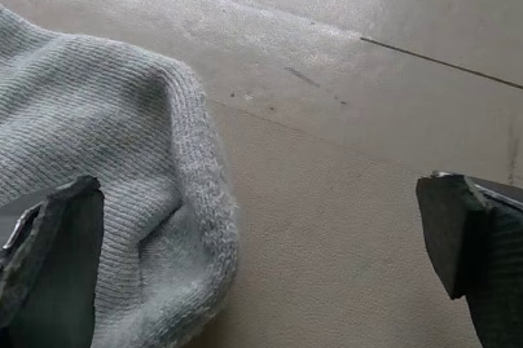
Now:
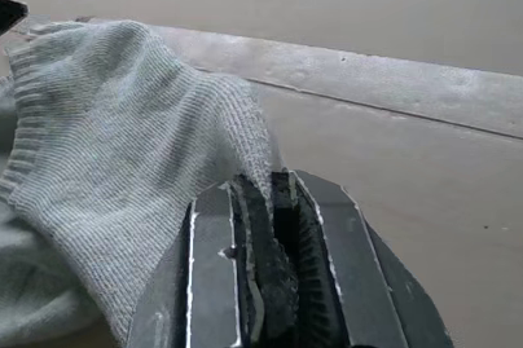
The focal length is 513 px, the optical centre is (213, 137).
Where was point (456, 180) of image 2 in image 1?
[212, 49]
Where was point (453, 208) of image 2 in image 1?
[204, 76]
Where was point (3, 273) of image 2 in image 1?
out of view
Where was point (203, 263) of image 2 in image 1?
on the gripper
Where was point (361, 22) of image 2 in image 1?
out of view
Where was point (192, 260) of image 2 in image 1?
on the gripper
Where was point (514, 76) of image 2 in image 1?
out of view
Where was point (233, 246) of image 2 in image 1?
on the gripper
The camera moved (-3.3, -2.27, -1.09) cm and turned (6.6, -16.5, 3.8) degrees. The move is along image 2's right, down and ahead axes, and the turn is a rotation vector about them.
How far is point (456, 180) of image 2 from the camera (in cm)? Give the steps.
Match in image 1: (212, 49)
Lens distortion: small
With the camera's turn undone = (212, 49) rotated by (-6.6, 16.5, -3.8) degrees = (359, 102)
Parallax in x = 359 - 456 = -97 px
Pixels from centre = 359 - 213 = 146 px
Depth = (focal length × move right - pixels from centre × move ahead) / parallax = (513 × (-3.3) - 146 × (-1.09)) / (-97) = (-1692.9 - (-159.14)) / (-97) = -1533.76 / (-97) = 15.8 cm
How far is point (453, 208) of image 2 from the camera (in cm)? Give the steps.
Match in image 1: (204, 76)
Lens distortion: small
With the camera's turn undone = (204, 76) rotated by (-6.6, 16.5, -3.8) degrees = (353, 130)
Parallax in x = 353 - 453 = -100 px
Pixels from centre = 353 - 213 = 140 px
Depth = (focal length × move right - pixels from centre × move ahead) / parallax = (513 × (-3.3) - 140 × (-1.09)) / (-100) = (-1692.9 - (-152.6)) / (-100) = -1540.3 / (-100) = 15.4 cm
